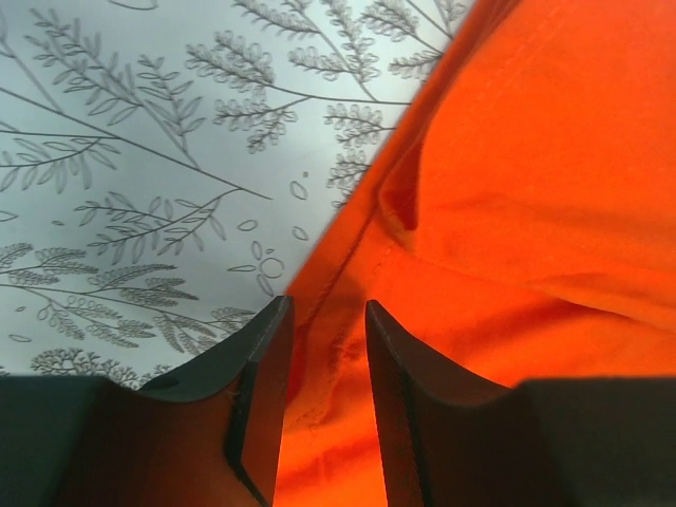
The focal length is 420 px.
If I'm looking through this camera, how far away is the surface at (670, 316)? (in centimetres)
Depth: 16.6 cm.

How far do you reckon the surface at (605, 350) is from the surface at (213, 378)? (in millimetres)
About 171 mm.

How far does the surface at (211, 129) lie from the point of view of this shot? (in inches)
It's roughly 5.0 in from the lens.

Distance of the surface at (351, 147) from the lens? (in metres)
Somewhere near 0.135 m.

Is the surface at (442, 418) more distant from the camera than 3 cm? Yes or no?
yes

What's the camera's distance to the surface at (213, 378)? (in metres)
0.077 m or so.

